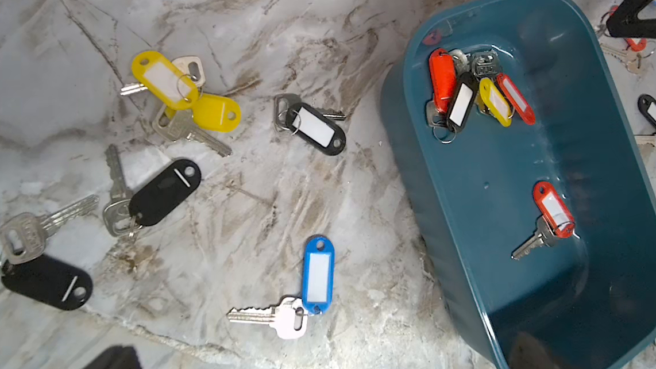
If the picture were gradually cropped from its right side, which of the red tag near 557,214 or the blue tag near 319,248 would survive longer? the blue tag
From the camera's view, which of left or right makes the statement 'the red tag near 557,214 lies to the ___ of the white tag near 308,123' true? right
